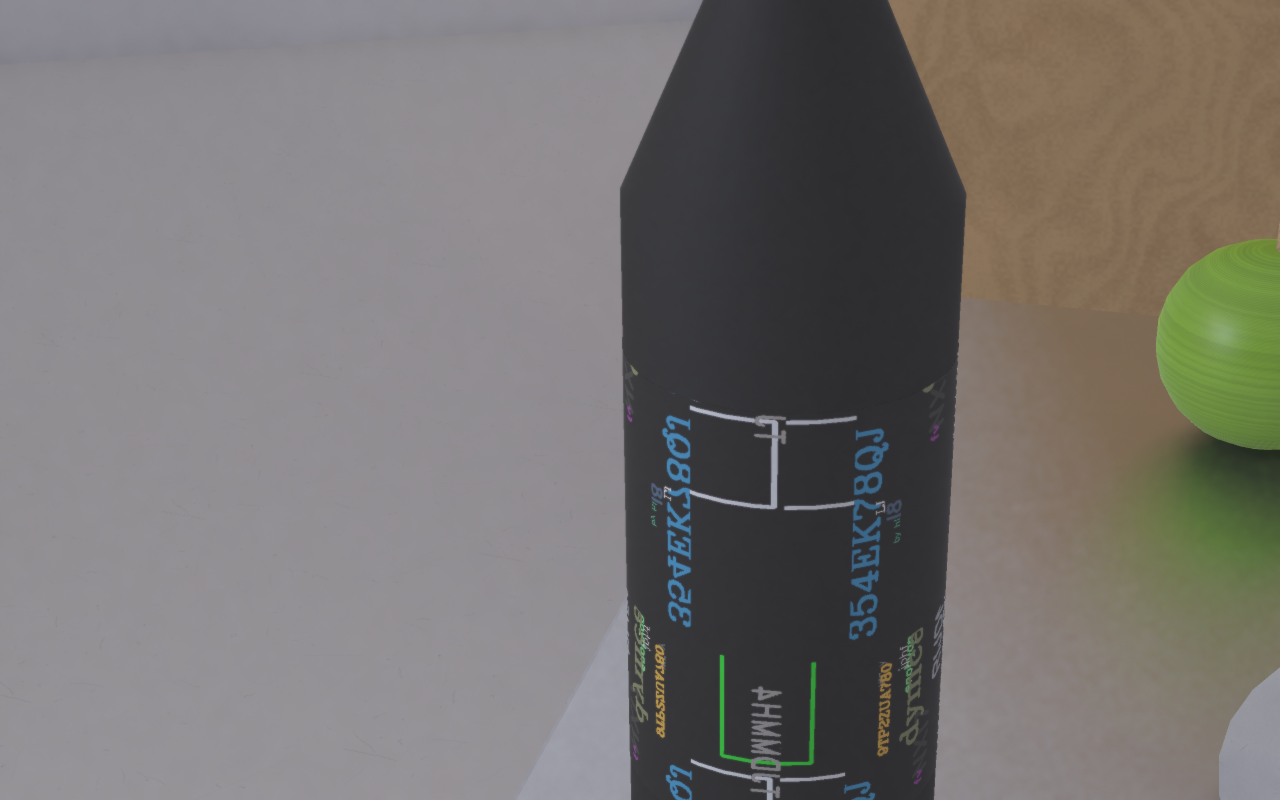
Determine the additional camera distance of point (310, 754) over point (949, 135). 91.9 centimetres
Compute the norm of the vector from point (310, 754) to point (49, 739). 25.1 centimetres
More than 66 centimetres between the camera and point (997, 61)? yes
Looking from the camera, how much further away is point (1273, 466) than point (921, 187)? 30.3 centimetres
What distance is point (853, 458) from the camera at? 47.8 centimetres
